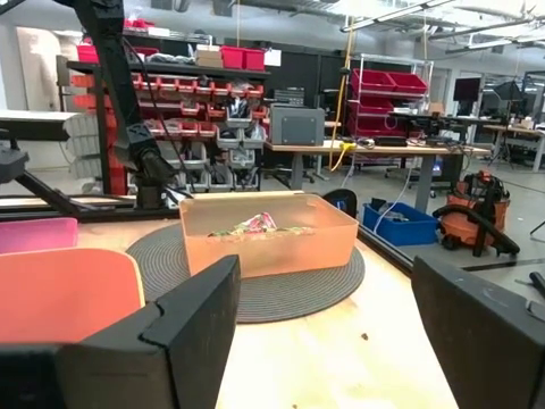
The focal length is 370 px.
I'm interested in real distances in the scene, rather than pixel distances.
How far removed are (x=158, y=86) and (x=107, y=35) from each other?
1.74 metres

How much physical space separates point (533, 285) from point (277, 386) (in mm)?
2549

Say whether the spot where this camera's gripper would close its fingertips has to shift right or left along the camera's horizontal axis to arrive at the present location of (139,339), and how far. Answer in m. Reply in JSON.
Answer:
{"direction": "left", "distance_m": 0.038}

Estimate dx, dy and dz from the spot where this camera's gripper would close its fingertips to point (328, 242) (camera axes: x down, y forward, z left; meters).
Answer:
(0.035, 0.414, -0.065)

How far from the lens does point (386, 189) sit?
4023mm

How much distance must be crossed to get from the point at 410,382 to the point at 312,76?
4.80 metres

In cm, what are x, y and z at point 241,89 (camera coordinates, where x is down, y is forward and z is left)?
(-71.2, 227.1, 19.0)

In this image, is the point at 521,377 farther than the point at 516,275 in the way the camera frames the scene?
No

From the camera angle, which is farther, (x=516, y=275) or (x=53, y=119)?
(x=53, y=119)

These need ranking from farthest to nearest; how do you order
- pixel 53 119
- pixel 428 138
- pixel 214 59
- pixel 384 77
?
pixel 384 77, pixel 53 119, pixel 428 138, pixel 214 59

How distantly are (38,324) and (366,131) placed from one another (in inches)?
180.26

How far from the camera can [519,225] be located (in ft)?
10.87

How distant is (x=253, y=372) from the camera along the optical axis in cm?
34.1

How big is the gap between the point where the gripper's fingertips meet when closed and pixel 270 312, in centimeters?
34.0

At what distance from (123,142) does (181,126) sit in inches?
67.62

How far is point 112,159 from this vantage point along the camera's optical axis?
7.950 ft

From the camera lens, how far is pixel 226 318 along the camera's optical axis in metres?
0.09

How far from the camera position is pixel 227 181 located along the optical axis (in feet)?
8.33

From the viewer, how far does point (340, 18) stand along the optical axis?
5.13 m

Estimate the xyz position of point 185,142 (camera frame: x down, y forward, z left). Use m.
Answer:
(-0.398, 2.384, 0.555)

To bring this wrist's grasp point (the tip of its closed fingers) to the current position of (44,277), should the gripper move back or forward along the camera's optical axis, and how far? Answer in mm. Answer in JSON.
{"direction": "forward", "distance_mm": 200}

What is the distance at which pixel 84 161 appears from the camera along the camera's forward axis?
2.63 m

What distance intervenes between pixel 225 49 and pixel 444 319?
238.5 cm

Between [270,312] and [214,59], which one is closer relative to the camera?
[270,312]

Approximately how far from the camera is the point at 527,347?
59 millimetres

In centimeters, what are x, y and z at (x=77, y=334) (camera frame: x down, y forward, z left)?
(11.4, 32.5, 17.0)

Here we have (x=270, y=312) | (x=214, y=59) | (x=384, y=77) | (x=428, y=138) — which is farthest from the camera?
(x=384, y=77)
